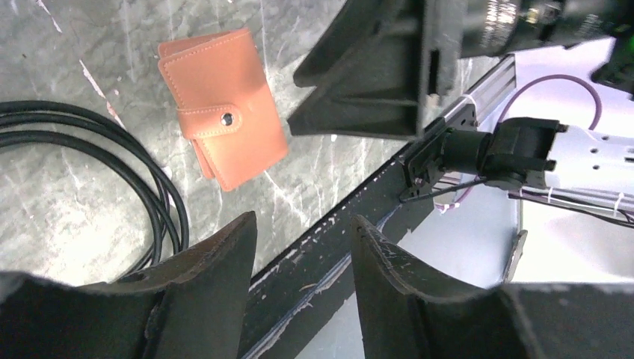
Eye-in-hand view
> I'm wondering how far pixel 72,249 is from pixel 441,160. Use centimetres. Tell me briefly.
44.3 cm or so.
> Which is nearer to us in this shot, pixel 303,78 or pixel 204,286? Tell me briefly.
Pixel 204,286, I think.
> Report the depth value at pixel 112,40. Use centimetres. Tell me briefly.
20.5 cm or so.
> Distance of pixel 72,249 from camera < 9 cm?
No.
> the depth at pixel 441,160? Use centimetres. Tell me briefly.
Depth: 47.6 cm.
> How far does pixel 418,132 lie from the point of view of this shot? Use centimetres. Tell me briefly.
18.5 cm.
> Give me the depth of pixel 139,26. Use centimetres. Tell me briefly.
Depth: 21.4 cm.
